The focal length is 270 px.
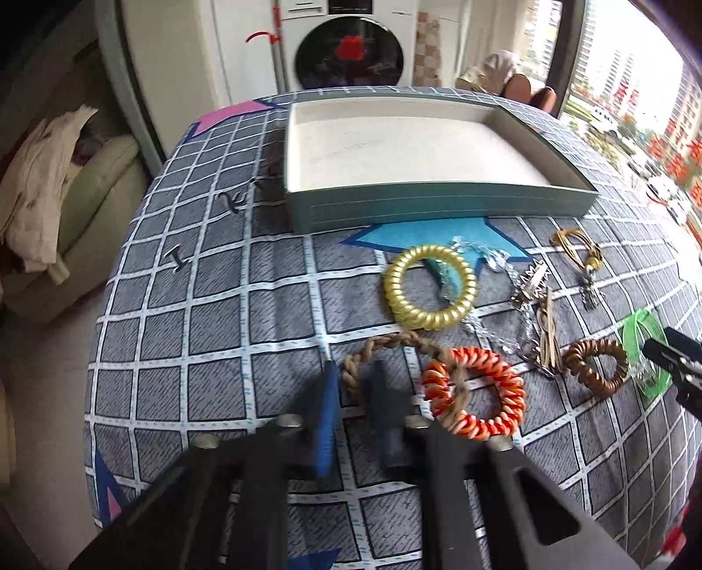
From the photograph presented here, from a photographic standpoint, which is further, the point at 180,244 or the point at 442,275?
the point at 180,244

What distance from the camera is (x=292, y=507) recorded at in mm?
96

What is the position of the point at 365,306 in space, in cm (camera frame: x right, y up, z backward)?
(0.6, -0.4, -14.8)

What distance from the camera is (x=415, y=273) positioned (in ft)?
0.53

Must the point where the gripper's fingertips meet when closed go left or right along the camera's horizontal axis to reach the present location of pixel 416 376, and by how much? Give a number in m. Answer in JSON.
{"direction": "right", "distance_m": 0.031}

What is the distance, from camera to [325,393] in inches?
3.81

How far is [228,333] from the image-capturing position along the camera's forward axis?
0.14 m

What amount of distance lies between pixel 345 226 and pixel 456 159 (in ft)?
0.49

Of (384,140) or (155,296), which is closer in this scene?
(155,296)

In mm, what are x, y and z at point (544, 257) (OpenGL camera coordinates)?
(146, 33, -169)

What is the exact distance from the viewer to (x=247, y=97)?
91.2 cm

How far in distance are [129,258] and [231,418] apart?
0.18 m

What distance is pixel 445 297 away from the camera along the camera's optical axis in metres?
0.15

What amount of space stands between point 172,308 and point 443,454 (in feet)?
0.57

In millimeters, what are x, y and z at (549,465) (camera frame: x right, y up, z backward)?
(106, -89, -96)

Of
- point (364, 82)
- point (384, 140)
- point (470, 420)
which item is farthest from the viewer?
point (364, 82)

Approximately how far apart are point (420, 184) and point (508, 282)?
85 millimetres

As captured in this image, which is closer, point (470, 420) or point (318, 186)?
point (470, 420)

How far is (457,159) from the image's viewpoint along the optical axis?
0.23 metres

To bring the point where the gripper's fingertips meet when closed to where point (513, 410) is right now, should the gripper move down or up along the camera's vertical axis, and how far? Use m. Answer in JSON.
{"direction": "down", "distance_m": 0.019}

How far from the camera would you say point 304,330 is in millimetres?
141

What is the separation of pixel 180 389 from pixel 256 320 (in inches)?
2.43

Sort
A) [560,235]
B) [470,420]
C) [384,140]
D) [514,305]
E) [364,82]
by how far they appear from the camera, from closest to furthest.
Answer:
[470,420] < [514,305] < [560,235] < [384,140] < [364,82]

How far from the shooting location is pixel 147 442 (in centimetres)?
10.7

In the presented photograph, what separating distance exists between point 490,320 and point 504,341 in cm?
1.6

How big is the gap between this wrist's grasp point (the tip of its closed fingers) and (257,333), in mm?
56

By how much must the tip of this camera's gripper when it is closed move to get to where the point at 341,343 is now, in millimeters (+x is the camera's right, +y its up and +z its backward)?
(-6, 12, -7)
